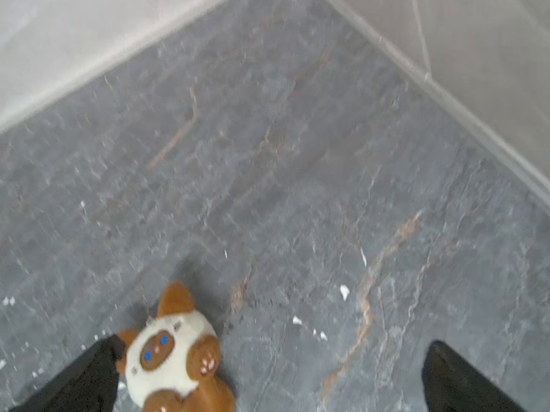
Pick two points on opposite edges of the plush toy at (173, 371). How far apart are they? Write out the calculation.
Actual size ≈ 7.4 cm
Endpoints: (129, 392), (219, 350)
Size in pixels = √((219 − 129)² + (392 − 350)²) = 99 px
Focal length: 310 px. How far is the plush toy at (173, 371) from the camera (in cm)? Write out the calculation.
Distance from the camera = focal length × actual size / size in pixels = 310 × 7.4 / 99 = 23.2 cm
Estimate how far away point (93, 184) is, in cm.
35.7
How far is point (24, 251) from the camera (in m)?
0.335
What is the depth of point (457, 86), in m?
0.370
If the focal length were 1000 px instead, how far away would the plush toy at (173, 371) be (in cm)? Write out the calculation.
Distance from the camera = focal length × actual size / size in pixels = 1000 × 7.4 / 99 = 74.7 cm
